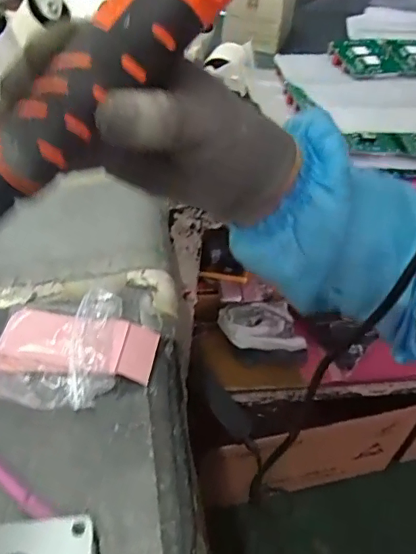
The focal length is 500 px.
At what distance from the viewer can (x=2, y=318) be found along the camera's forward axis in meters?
0.412

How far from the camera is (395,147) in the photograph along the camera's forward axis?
561 mm

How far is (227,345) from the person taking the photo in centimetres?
89.2

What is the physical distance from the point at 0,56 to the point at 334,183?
0.484 metres

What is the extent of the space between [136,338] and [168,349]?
0.103 ft

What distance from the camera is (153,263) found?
459 mm

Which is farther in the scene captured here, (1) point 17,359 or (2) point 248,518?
(2) point 248,518

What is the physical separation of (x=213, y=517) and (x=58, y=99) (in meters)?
0.977

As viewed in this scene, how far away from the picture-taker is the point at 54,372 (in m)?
0.368

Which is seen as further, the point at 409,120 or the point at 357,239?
the point at 409,120

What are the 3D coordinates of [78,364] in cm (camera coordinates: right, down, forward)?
(-9.4, 6.3, 35.9)

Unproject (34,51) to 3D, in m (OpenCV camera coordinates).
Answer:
(-0.082, -0.107, 0.220)

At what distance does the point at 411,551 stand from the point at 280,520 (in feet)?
0.782

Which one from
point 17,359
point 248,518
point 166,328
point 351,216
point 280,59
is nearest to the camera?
point 351,216

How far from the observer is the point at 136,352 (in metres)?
0.375

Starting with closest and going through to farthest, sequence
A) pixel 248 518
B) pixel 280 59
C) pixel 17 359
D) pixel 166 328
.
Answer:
pixel 17 359
pixel 166 328
pixel 280 59
pixel 248 518

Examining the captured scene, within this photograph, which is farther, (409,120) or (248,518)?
(248,518)

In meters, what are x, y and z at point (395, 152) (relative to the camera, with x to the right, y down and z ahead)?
(0.207, -0.139, 0.563)

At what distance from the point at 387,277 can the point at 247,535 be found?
834mm

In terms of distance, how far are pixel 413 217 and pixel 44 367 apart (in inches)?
11.33

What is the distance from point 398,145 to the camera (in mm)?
559

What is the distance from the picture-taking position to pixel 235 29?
89.4cm

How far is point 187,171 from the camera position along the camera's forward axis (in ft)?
0.859
